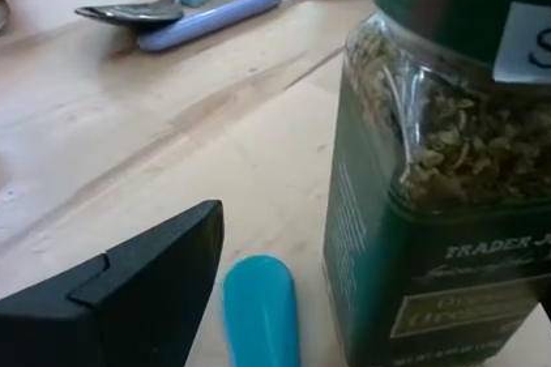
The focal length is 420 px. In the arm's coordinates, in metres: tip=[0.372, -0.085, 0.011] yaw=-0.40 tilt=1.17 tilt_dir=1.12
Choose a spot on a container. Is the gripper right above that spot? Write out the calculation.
Container: pixel (550, 3)
Where the gripper would land: (353, 281)
Offset right in the picture: about 0.006 m
Offset up in the picture: about -0.025 m (as if seen from straight overhead; perspective puts the point's pixel above the landing spot)
Picture right, in the arm's axes = (cos(yaw), sin(yaw)) = (cos(-0.40), sin(-0.40)) = (0.921, -0.389)
Picture up, in the arm's axes = (-sin(yaw), cos(yaw)) = (0.389, 0.921)
Move = offset right * picture right + offset up * picture up = 0.006 * (0.921, -0.389) + (-0.025) * (0.389, 0.921) = (-0.004, -0.025) m
Goal = tip + move = (0.372, -0.085) + (-0.004, -0.025) = (0.368, -0.110) m
Length of the move = sqrt((-0.004)^2 + (-0.025)^2) = 0.025 m
Lined up (within 0.02 m)? 0.025 >= 0.02, so no
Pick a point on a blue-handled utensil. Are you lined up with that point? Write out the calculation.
Blue-handled utensil: pixel (259, 290)
Where the gripper would land: (353, 281)
Offset right in the picture: about -0.028 m
Offset up in the picture: about -0.005 m
Picture right, in the arm's axes = (cos(yaw), sin(yaw)) = (cos(-0.40), sin(-0.40)) = (0.921, -0.389)
Picture up, in the arm's axes = (-sin(yaw), cos(yaw)) = (0.389, 0.921)
Move = offset right * picture right + offset up * picture up = -0.028 * (0.921, -0.389) + (-0.005) * (0.389, 0.921) = (-0.028, 0.006) m
Goal = tip + move = (0.372, -0.085) + (-0.028, 0.006) = (0.344, -0.079) m
Length of the move = sqrt((-0.028)^2 + 0.006^2) = 0.029 m
Lined up (within 0.02 m)? 0.029 >= 0.02, so no
